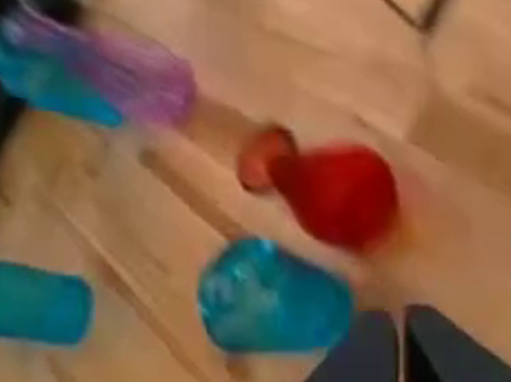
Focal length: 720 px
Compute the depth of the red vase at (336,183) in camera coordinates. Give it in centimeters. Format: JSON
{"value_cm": 44.1}
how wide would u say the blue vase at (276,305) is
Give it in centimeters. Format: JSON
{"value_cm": 6.2}
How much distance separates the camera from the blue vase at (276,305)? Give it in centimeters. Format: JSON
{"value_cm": 41.1}
